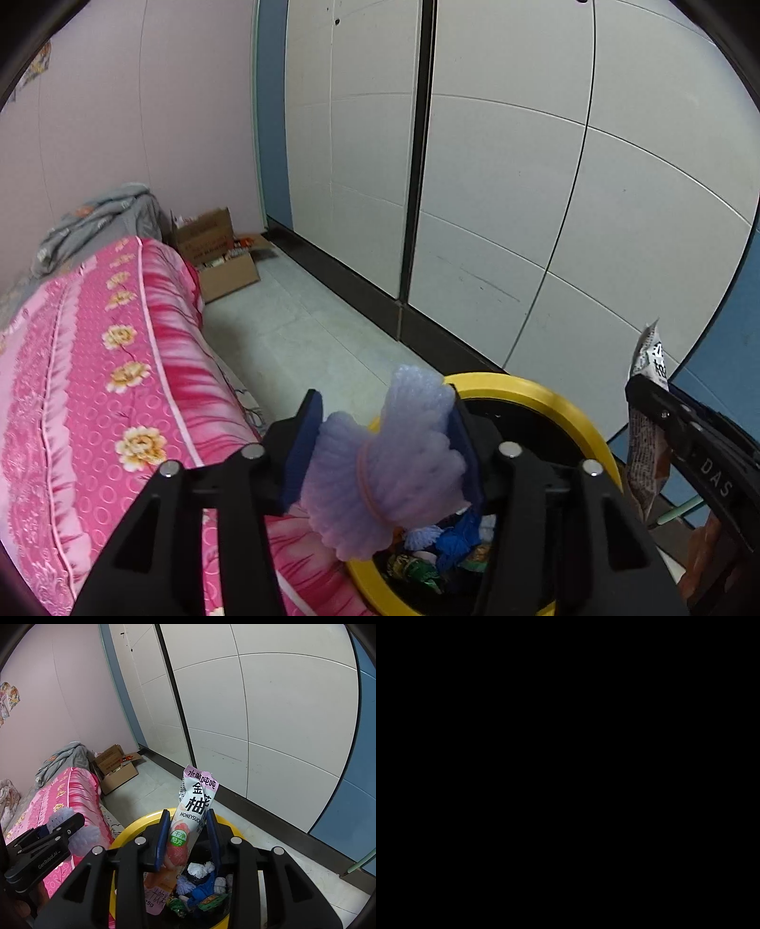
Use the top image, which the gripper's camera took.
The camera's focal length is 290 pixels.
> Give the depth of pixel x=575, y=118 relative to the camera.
33.0 cm
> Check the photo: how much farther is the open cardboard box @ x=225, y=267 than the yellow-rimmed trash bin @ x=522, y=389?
94.7 cm
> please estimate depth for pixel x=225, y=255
125.6 cm
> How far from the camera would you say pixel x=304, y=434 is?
9.2 cm
